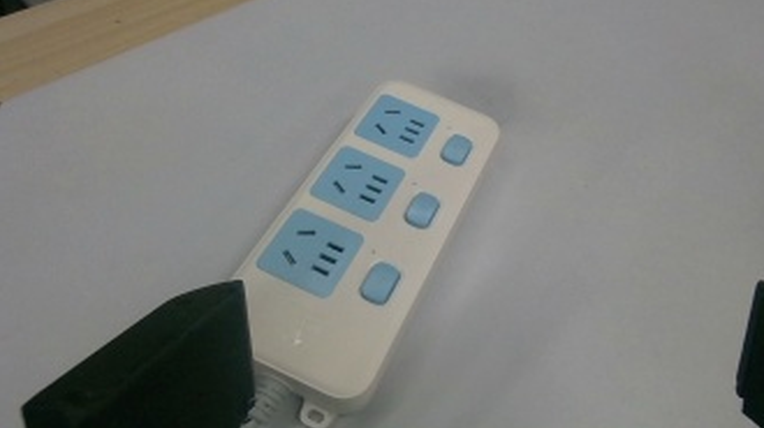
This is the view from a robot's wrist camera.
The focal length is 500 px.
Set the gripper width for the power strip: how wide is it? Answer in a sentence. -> Measured across, the power strip comes to 2.7 inches.
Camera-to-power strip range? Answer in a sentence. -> The power strip appears at a camera distance of 8.2 inches.
